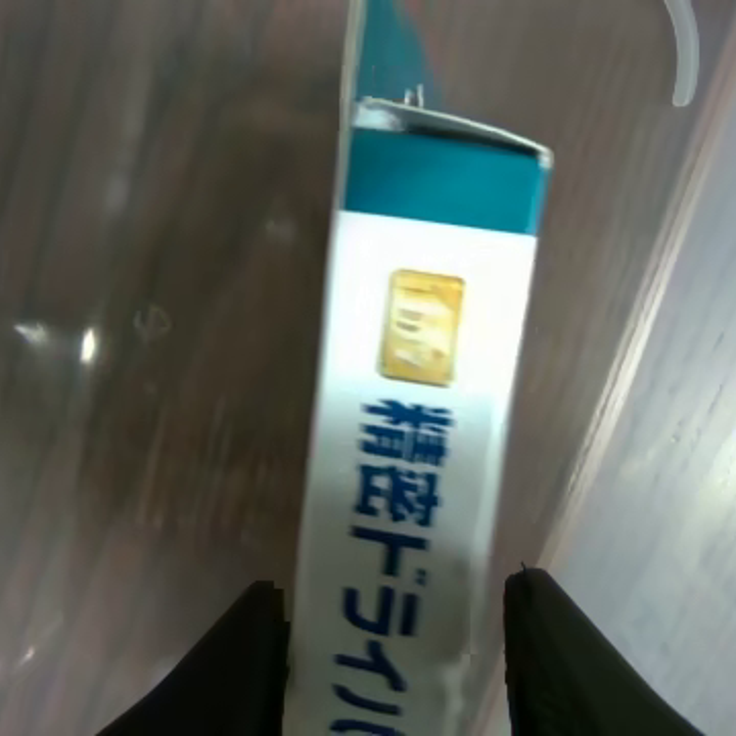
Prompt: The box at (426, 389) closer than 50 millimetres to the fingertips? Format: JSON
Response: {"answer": true}

